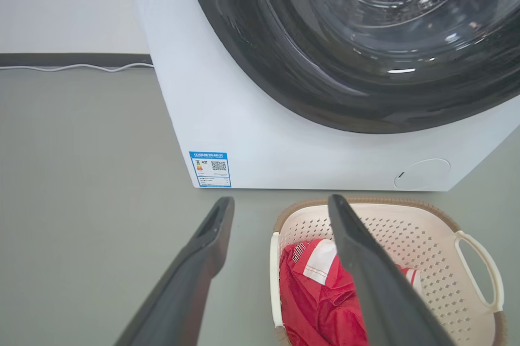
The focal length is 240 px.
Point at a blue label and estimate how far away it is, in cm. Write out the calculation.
Pixel: (209, 169)
Endpoints: (194, 169), (229, 169)
Size in the image = 229 - 194 = 35 px
Physical size ~ 6.6 cm
Depth = focal length * physical size / size in the image = 240 * 6.6 / 35 = 45.3 cm
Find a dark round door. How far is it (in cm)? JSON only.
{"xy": [387, 58], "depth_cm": 28.1}
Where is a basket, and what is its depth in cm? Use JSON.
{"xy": [411, 233], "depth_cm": 39.2}
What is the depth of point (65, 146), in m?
0.554
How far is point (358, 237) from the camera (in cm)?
7.8
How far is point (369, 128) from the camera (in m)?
0.339
